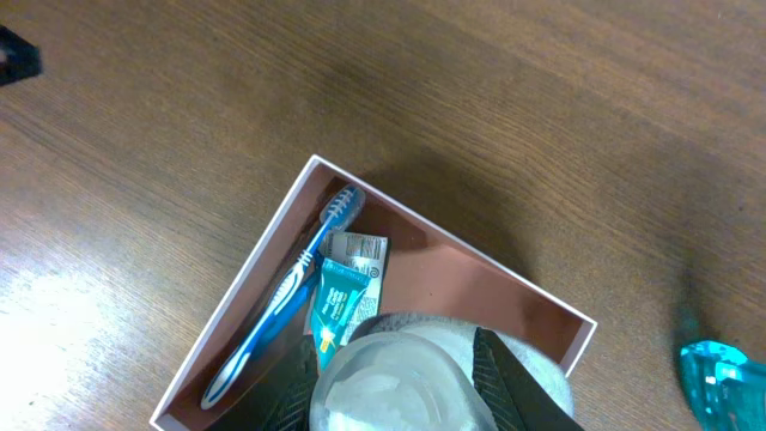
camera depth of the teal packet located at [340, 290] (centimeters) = 26
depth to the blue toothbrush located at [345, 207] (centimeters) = 28
